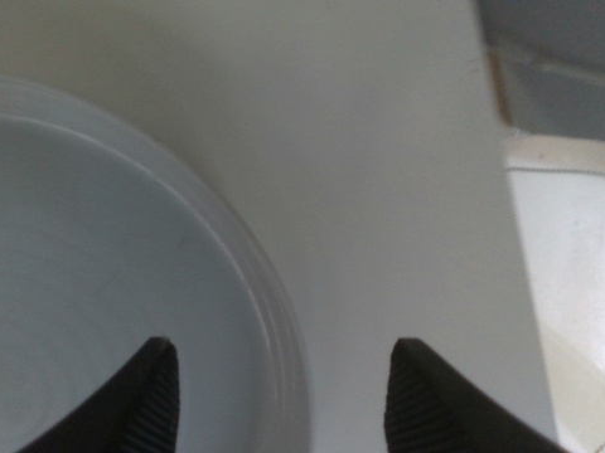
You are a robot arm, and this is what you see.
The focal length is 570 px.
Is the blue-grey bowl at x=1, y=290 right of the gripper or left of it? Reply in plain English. In this image, the blue-grey bowl at x=1, y=290 sits on the gripper's left.
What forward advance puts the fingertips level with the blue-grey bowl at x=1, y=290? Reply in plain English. The along-axis distance from the fingertips to the blue-grey bowl at x=1, y=290 works out to 5.0 centimeters.
